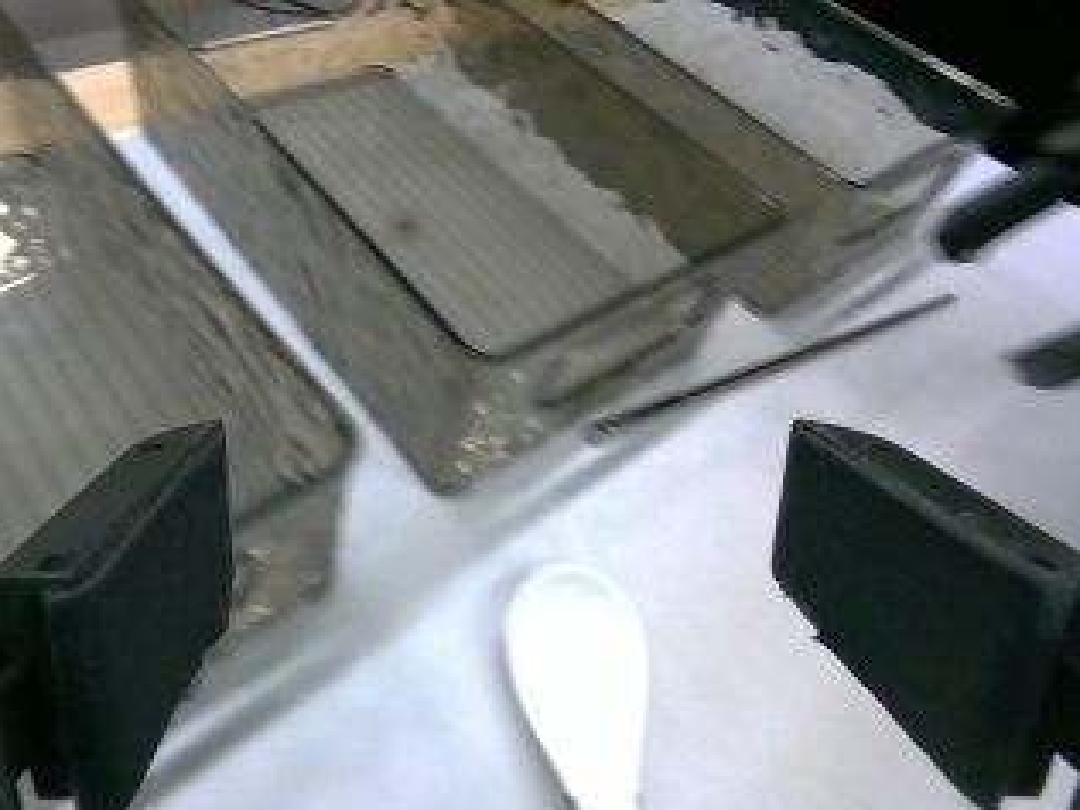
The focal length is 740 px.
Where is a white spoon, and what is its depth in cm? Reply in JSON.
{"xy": [575, 627], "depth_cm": 23.6}
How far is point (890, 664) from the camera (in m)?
0.079
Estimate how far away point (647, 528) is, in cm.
27.1
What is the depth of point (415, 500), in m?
0.263
